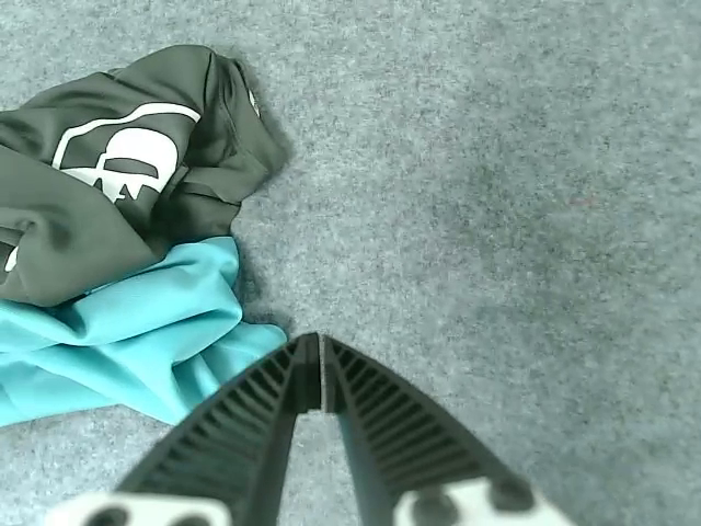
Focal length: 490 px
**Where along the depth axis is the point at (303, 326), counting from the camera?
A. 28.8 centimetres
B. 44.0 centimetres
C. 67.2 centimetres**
A. 28.8 centimetres

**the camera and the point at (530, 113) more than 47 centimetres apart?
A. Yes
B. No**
B. No

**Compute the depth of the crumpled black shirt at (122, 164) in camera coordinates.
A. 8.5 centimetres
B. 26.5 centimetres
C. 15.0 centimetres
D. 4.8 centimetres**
B. 26.5 centimetres

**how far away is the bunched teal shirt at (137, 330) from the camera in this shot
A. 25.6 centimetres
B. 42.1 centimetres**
A. 25.6 centimetres

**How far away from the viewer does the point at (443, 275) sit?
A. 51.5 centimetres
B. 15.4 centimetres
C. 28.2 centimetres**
C. 28.2 centimetres

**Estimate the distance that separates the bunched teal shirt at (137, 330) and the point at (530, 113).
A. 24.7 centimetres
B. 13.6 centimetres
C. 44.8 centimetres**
A. 24.7 centimetres

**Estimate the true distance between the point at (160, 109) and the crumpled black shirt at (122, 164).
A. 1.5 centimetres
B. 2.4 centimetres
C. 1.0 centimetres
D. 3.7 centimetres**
D. 3.7 centimetres

